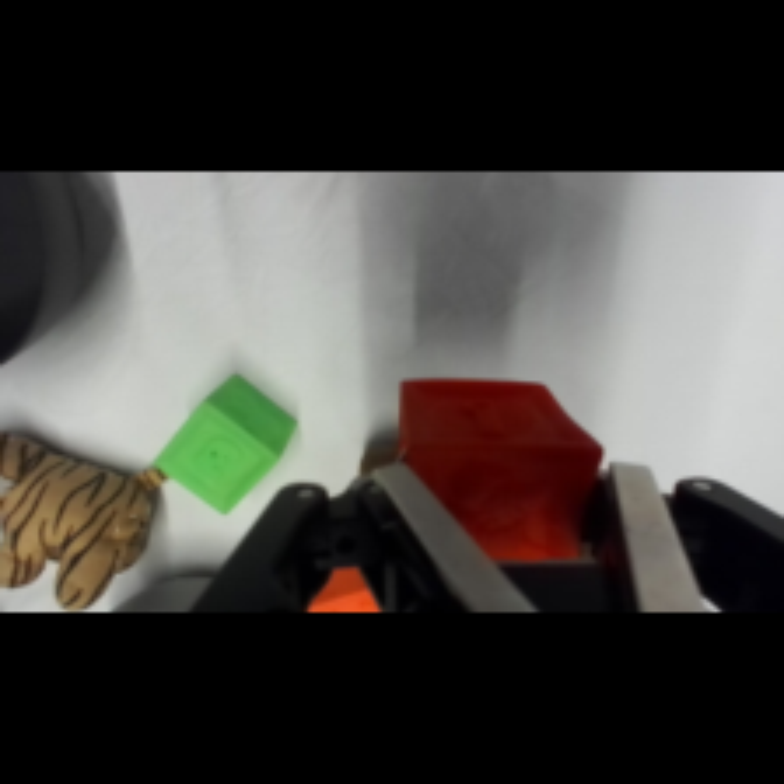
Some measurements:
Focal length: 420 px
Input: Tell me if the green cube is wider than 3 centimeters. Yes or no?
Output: yes
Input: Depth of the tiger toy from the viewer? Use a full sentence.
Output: Measured from the camera, the tiger toy is 26 centimeters away.
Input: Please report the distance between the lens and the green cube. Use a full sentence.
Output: Seen from the camera, the green cube lies at a depth of 24 centimeters.
